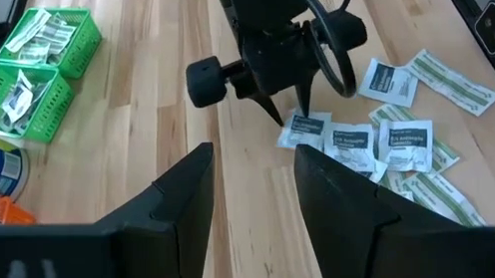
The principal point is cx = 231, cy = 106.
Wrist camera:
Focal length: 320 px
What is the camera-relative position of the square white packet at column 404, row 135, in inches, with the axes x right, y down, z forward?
(7.2, 1.2, 13.3)
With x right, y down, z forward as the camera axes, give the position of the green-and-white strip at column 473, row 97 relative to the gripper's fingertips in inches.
(9.7, -1.1, 8.9)
